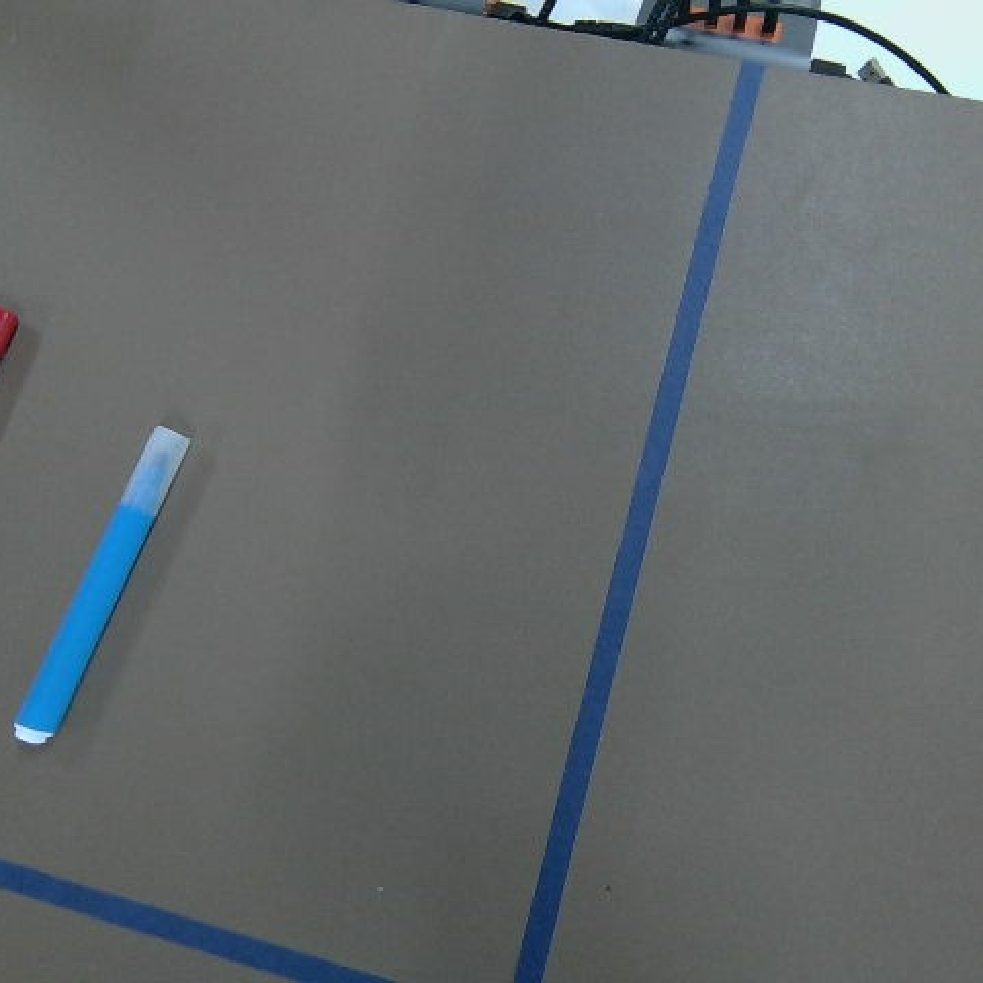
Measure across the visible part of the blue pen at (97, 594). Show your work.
Actual size ≈ 13.2 cm
Endpoints: (28, 742), (173, 432)
Size in the image = sqrt((173 - 28)^2 + (742 - 432)^2) = 342 px
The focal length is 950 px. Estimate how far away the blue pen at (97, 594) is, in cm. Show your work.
Depth = focal length * actual size / size in the image = 950 * 13.2 / 342 = 36.7 cm
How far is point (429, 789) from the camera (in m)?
0.360
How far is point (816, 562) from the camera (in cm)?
36.6
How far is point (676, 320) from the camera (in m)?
0.391
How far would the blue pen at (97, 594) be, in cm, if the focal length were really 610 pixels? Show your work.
Depth = focal length * actual size / size in the image = 610 * 13.2 / 342 = 23.5 cm
